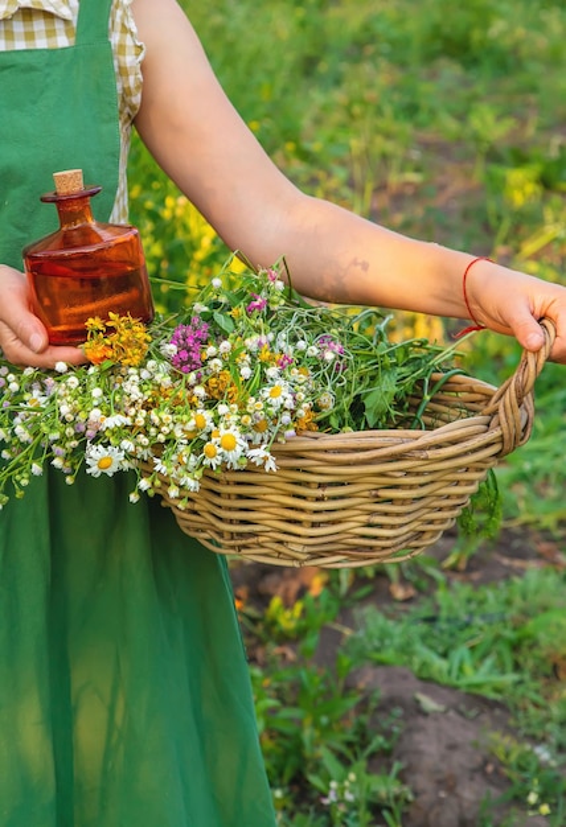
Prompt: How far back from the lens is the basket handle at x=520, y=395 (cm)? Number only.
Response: 140.4

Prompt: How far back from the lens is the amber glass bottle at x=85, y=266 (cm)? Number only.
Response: 135.9

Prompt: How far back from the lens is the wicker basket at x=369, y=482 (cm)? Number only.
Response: 136.6

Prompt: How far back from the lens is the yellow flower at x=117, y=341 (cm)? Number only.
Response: 135.4

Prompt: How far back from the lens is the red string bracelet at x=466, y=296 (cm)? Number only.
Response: 149.6

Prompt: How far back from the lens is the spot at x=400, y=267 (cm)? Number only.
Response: 154.1

